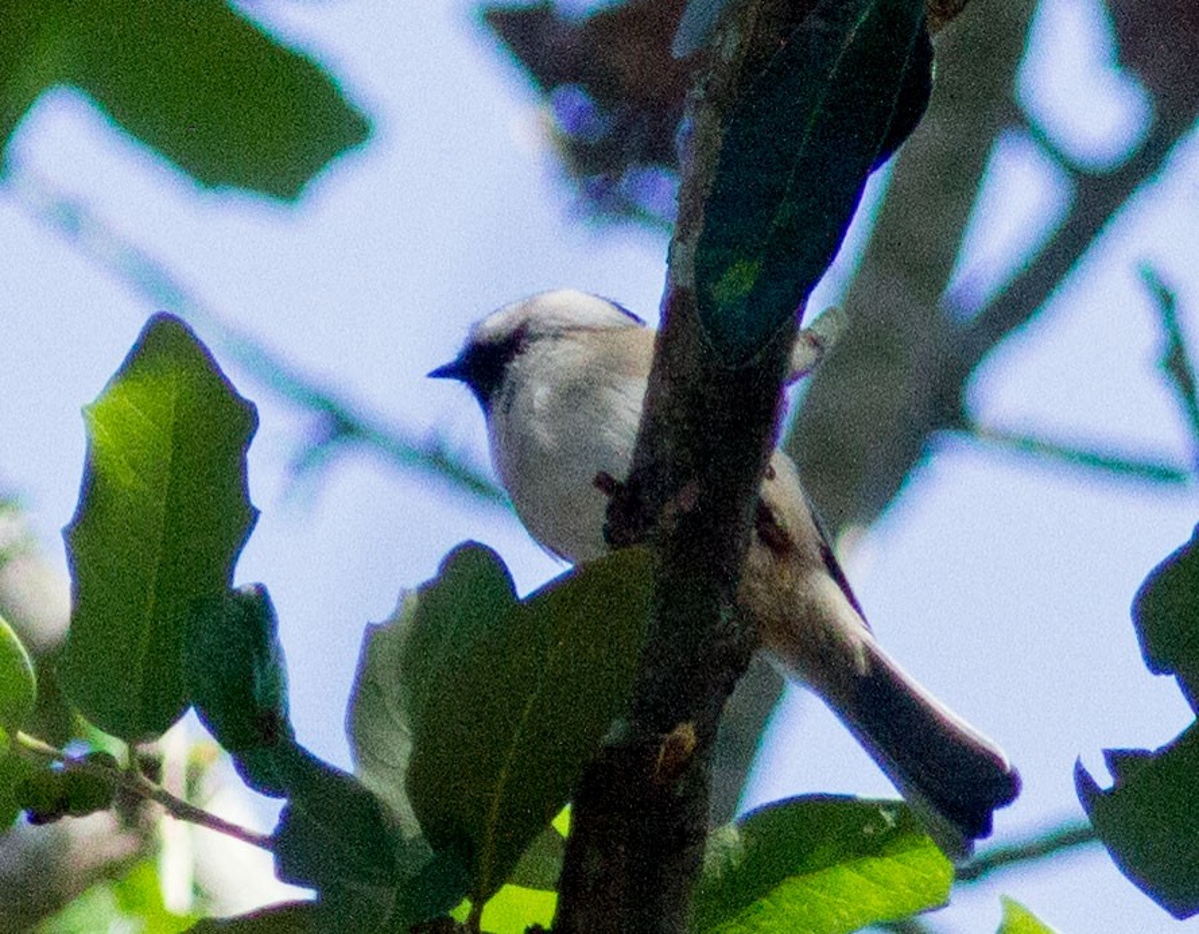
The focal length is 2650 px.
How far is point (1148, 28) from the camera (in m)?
0.48
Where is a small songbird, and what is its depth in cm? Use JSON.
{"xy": [790, 561], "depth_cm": 40.0}
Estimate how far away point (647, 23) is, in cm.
47.9
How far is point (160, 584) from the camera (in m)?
0.24
